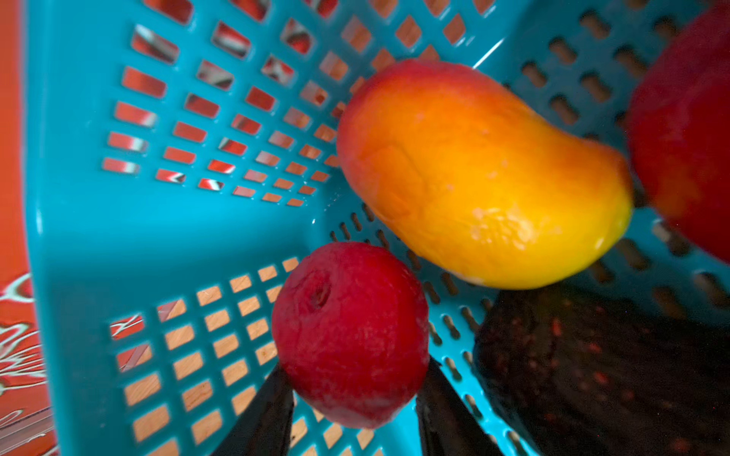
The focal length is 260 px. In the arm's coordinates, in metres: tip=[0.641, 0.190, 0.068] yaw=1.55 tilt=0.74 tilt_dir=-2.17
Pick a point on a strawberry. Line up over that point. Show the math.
Strawberry: pixel (350, 335)
Where the gripper would land: (353, 365)
Error right in the image ≈ 0.011 m
Error up in the image ≈ 0.020 m
Image right, in the arm's axes = (cos(yaw), sin(yaw)) = (cos(1.55), sin(1.55)) = (0.021, 1.000)
Image up, in the arm's axes = (-sin(yaw), cos(yaw)) = (-1.000, 0.021)
Move = error right * image right + error up * image up = 0.011 * (0.021, 1.000) + 0.020 * (-1.000, 0.021) = (-0.020, 0.011) m
Goal = tip + move = (0.641, 0.190) + (-0.020, 0.011) = (0.621, 0.201) m
Distance to move = sqrt((-0.020)^2 + 0.011^2) = 0.023 m
Lined up before moving (within 0.02 m)? 0.023 >= 0.02, so no
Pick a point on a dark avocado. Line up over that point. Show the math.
Dark avocado: pixel (592, 355)
Where the gripper would land: (353, 365)
Error right in the image ≈ 0.065 m
Error up in the image ≈ 0.024 m
Image right, in the arm's axes = (cos(yaw), sin(yaw)) = (cos(1.55), sin(1.55)) = (0.021, 1.000)
Image up, in the arm's axes = (-sin(yaw), cos(yaw)) = (-1.000, 0.021)
Move = error right * image right + error up * image up = 0.065 * (0.021, 1.000) + 0.024 * (-1.000, 0.021) = (-0.023, 0.066) m
Goal = tip + move = (0.641, 0.190) + (-0.023, 0.066) = (0.618, 0.256) m
Distance to move = sqrt((-0.023)^2 + 0.066^2) = 0.070 m
Lined up before moving (within 0.02 m)? 0.070 >= 0.02, so no
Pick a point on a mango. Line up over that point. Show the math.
Mango: pixel (473, 174)
Where the gripper would land: (353, 365)
Error right in the image ≈ 0.041 m
Error up in the image ≈ 0.063 m
Image right, in the arm's axes = (cos(yaw), sin(yaw)) = (cos(1.55), sin(1.55)) = (0.021, 1.000)
Image up, in the arm's axes = (-sin(yaw), cos(yaw)) = (-1.000, 0.021)
Move = error right * image right + error up * image up = 0.041 * (0.021, 1.000) + 0.063 * (-1.000, 0.021) = (-0.062, 0.042) m
Goal = tip + move = (0.641, 0.190) + (-0.062, 0.042) = (0.579, 0.232) m
Distance to move = sqrt((-0.062)^2 + 0.042^2) = 0.075 m
Lined up before moving (within 0.02 m)? 0.075 >= 0.02, so no
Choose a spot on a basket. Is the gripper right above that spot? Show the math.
Basket: pixel (158, 236)
Where the gripper would land: (353, 365)
Error right in the image ≈ -0.072 m
Error up in the image ≈ 0.043 m
Image right, in the arm's axes = (cos(yaw), sin(yaw)) = (cos(1.55), sin(1.55)) = (0.021, 1.000)
Image up, in the arm's axes = (-sin(yaw), cos(yaw)) = (-1.000, 0.021)
Move = error right * image right + error up * image up = -0.072 * (0.021, 1.000) + 0.043 * (-1.000, 0.021) = (-0.045, -0.071) m
Goal = tip + move = (0.641, 0.190) + (-0.045, -0.071) = (0.596, 0.119) m
Distance to move = sqrt((-0.045)^2 + (-0.071)^2) = 0.084 m
Lined up (within 0.02 m)? 0.084 >= 0.02, so no
